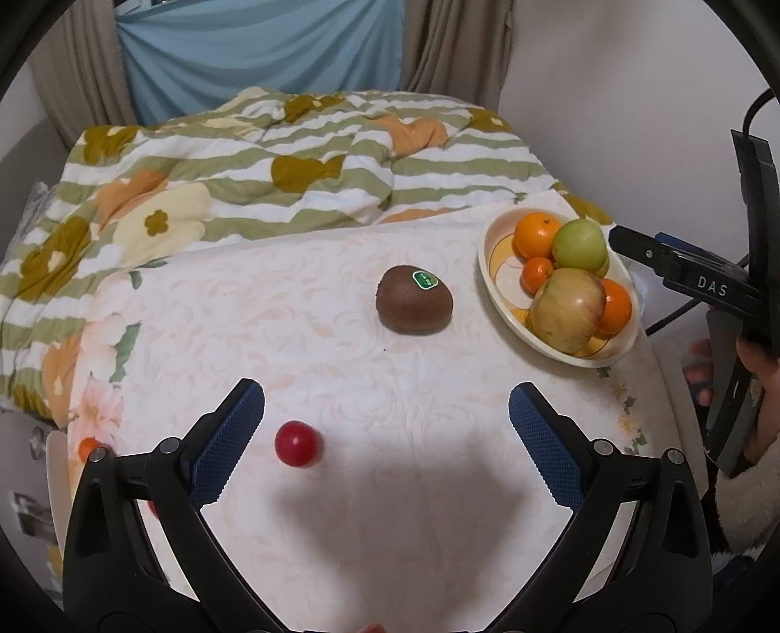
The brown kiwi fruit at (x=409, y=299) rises 0.04m from the tabletop.
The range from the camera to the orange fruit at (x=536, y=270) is 0.26m.
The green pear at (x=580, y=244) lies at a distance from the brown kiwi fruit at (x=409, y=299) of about 0.16m.
